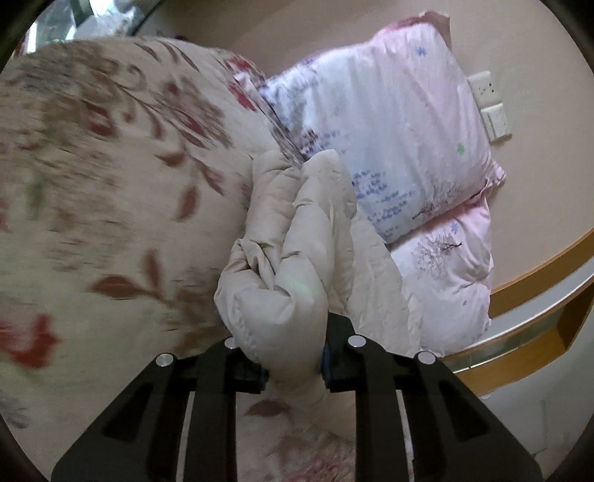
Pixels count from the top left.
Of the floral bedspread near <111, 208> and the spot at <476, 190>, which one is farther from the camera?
the spot at <476, 190>
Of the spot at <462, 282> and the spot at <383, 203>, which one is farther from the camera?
the spot at <462, 282>
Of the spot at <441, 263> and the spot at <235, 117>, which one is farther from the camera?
the spot at <441, 263>
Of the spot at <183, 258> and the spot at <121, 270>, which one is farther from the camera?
the spot at <183, 258>
